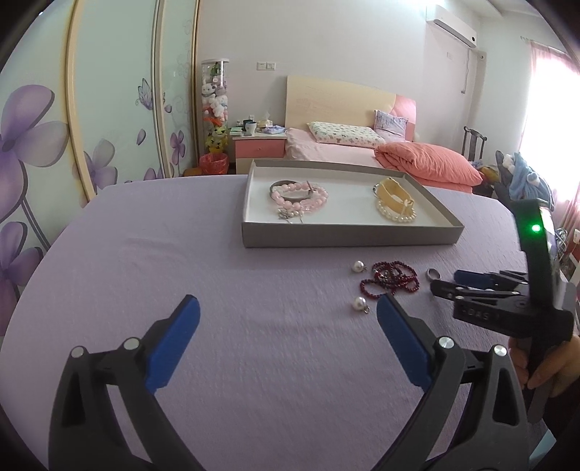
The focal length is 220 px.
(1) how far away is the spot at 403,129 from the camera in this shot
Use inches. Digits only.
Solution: 77.6
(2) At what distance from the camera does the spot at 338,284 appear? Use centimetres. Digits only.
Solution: 21.9
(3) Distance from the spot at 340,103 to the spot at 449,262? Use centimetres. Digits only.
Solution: 214.0
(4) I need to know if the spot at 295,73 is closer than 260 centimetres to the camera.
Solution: Yes
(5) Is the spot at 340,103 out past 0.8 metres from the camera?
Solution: Yes
